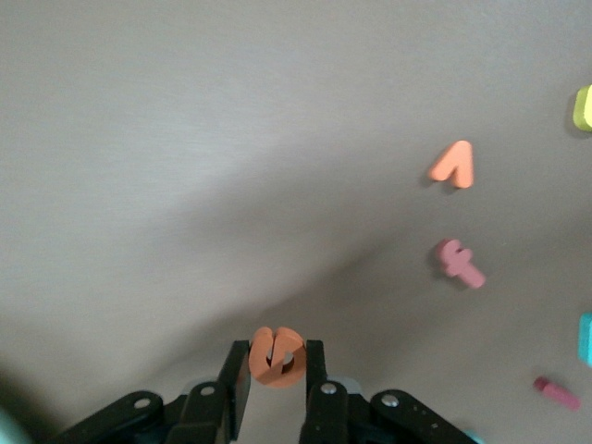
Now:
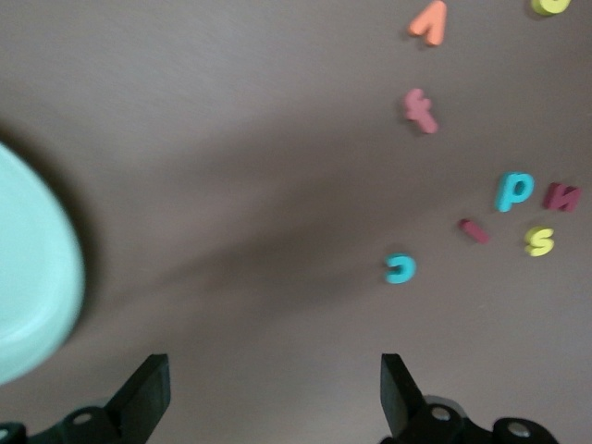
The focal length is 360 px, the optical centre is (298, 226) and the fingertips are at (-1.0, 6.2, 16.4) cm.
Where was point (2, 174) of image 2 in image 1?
out of view
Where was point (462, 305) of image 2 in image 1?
out of view
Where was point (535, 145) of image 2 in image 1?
out of view
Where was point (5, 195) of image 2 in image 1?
out of view
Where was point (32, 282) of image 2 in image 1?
out of view
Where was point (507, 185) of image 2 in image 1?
[590, 333]
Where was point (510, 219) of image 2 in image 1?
out of view
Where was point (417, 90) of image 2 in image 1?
[453, 241]
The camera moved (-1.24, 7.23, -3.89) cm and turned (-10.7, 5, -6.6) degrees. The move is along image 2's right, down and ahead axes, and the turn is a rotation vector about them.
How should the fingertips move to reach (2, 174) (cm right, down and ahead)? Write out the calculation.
Match in image 1: out of view, so can't triangulate
Depth by eye ≈ 21.5 cm
Right of the camera ≈ -17.9 cm
Down from the camera ≈ -3.1 cm
Offset = (right, down, depth) − fingertips = (-17.9, -3.1, 21.5) − (-1.0, 6.2, 16.4) = (-16.9, -9.3, 5.1) cm
Between the fingers? no
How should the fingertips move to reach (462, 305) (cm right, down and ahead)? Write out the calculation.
Match in image 1: out of view, so can't triangulate
Depth by eye ≈ 31.7 cm
Right of the camera ≈ 14.5 cm
Down from the camera ≈ 7.1 cm
Offset = (right, down, depth) − fingertips = (14.5, 7.1, 31.7) − (-1.0, 6.2, 16.4) = (15.5, 0.9, 15.3) cm
Between the fingers? no
